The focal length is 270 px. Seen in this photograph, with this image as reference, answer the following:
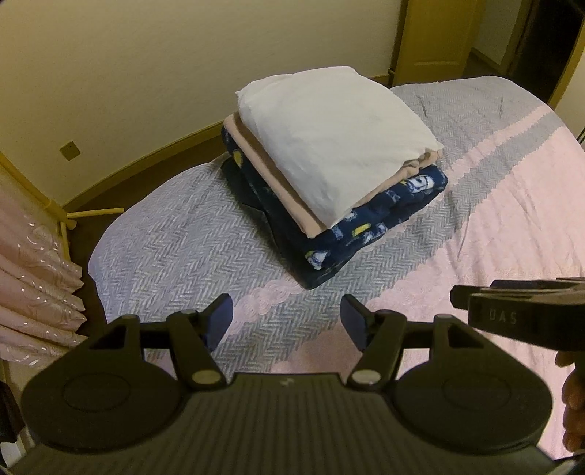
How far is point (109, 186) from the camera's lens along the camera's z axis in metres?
1.36

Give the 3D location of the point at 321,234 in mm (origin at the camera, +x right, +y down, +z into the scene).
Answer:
(34, -11, 288)

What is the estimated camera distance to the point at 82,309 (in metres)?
0.91

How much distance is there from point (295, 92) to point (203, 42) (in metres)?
1.09

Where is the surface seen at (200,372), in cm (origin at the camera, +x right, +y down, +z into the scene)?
(-2.4, 3.4, 6.4)

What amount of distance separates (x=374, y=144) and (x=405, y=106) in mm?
110

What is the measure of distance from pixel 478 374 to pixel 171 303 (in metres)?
0.38

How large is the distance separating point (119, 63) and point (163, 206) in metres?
1.01

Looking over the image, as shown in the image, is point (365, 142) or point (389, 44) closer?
point (365, 142)

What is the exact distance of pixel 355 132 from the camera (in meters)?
0.27

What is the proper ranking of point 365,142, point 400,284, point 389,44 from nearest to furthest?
point 365,142 → point 400,284 → point 389,44

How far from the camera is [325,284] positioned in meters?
0.37

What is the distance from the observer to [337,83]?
1.016 ft

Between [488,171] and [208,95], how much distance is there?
1.35 m

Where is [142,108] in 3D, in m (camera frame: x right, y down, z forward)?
(-0.756, -0.700, 1.110)

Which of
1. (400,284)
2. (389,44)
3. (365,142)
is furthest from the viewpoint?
(389,44)

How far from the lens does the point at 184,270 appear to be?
37.9cm

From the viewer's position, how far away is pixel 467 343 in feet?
0.25

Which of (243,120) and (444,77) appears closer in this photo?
(243,120)

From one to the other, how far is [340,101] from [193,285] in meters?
0.32

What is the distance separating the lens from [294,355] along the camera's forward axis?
1.076 feet

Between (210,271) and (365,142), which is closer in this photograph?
(365,142)

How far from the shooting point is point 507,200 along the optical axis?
0.43m
